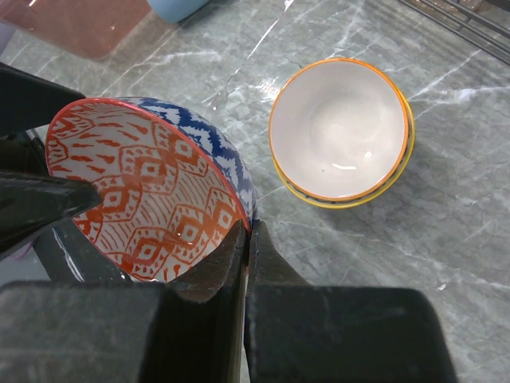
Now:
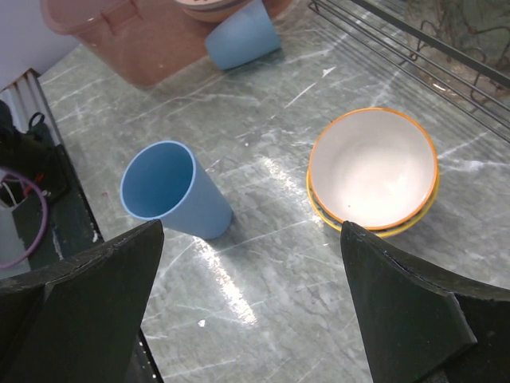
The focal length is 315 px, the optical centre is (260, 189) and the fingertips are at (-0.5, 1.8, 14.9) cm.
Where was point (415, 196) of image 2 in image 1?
[390, 153]
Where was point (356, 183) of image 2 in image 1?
[327, 143]
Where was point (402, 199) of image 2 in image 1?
[377, 156]
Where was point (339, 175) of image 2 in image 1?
[308, 138]
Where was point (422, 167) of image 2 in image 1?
[394, 120]
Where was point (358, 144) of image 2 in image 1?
[323, 100]
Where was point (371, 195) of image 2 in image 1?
[344, 156]
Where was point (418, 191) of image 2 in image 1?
[392, 146]
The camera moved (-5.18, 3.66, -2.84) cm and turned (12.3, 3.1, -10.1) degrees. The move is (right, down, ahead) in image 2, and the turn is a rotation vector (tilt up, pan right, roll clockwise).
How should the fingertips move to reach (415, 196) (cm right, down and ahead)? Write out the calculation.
Same point in image 1: (390, 153)
Lens distortion: small
With the camera's turn undone = (390, 153) rotated by (-12.3, -3.1, 10.1) degrees = (370, 242)
Disparity in y = 242 - 196 = 46 px
Pixels from centre = 242 - 189 = 53 px
Depth = (focal length * move down - pixels from centre * move ahead) / disparity = (315 * 3.66 - 53 * (-2.84)) / 46 = (1152.9 - (-150.52)) / 46 = 1303.42 / 46 = 28.3 cm
Right of the camera = (x - centre x) * depth / focal length = (415 - 260) * 28.3 / 315 = 13.9 cm
Down from the camera = (y - centre y) * depth / focal length = (196 - 189) * 28.3 / 315 = 0.6 cm
Offset = (right, down, depth) - fingertips = (13.9, 0.6, 28.3) - (-0.5, 1.8, 14.9) = (14.4, -1.2, 13.4) cm
Between the fingers? no
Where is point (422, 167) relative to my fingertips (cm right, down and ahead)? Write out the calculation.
Same point in image 1: (394, 120)
Lens distortion: small
With the camera's turn undone = (394, 120) rotated by (-12.3, -3.1, 10.1) degrees = (376, 211)
Disparity in x = 376 - 422 = -46 px
Pixels from centre = 376 - 260 = 116 px
Depth = (focal length * move right - pixels from centre * move ahead) / disparity = (315 * (-5.18) - 116 * (-2.84)) / (-46) = (-1631.7 - (-329.44)) / (-46) = -1302.26 / (-46) = 28.3 cm
Right of the camera ≈ 14.7 cm
Down from the camera ≈ -2.1 cm
Offset = (right, down, depth) - fingertips = (14.7, -2.1, 28.3) - (-0.5, 1.8, 14.9) = (15.2, -3.9, 13.4) cm
Between the fingers? no
